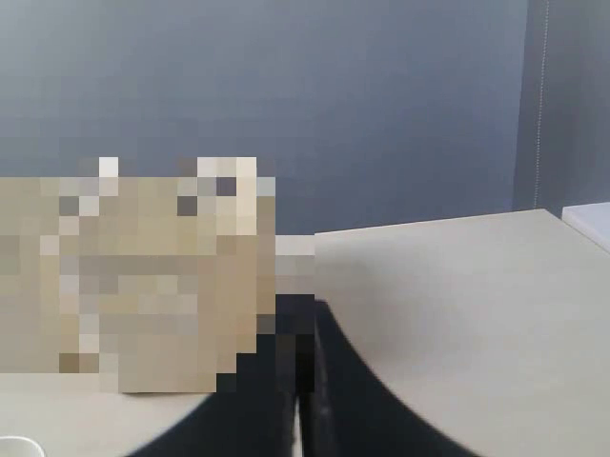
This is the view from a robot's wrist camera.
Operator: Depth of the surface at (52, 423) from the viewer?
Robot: 405 mm.
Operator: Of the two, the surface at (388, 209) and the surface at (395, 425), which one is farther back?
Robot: The surface at (388, 209).
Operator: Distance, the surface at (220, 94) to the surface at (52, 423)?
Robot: 643 mm.
